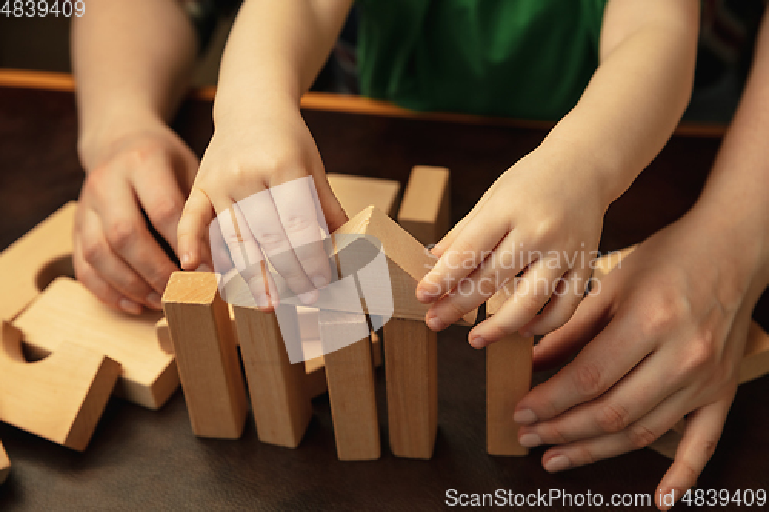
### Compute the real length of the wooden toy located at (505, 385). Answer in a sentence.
It measures roughly 0.086 m.

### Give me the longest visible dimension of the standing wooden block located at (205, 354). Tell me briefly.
About 0.089 m.

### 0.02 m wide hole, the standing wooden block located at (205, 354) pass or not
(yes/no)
no

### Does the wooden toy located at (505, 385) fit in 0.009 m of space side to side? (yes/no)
no

